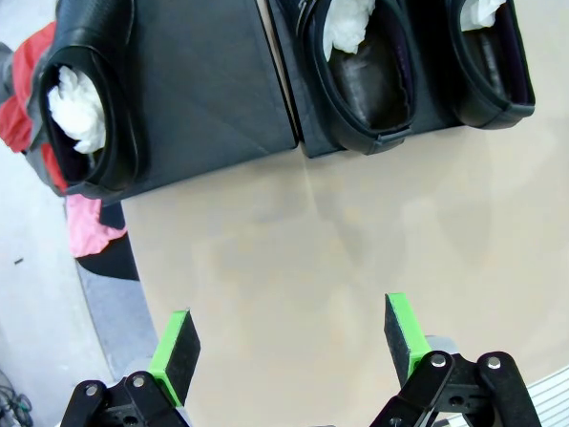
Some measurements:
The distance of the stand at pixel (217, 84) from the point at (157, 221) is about 18.5 cm.
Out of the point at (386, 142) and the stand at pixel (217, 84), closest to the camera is the point at (386, 142).
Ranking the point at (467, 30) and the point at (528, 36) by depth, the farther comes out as the point at (528, 36).
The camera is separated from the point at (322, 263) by 38.8 cm.
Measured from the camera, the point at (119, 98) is 25.7 cm away.
